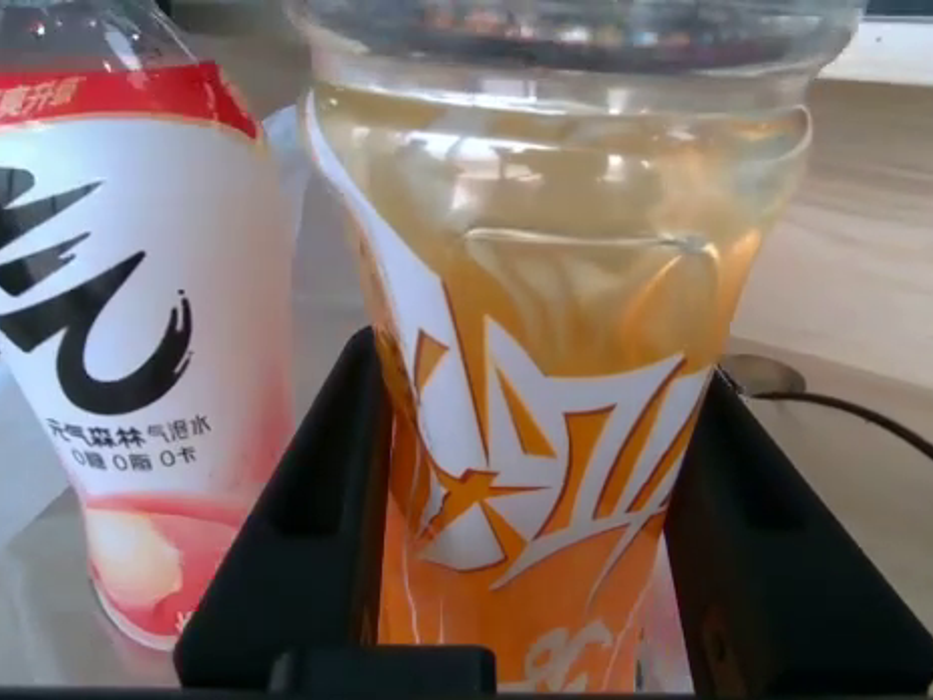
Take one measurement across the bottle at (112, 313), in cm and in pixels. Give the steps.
True span ≈ 6.0 cm
Edges: (4, 360), (288, 237)
Span in pixels = √((288 - 4)² + (360 - 237)²) = 309 px
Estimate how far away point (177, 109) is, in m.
0.115
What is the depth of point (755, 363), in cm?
37.7
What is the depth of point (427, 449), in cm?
9.0
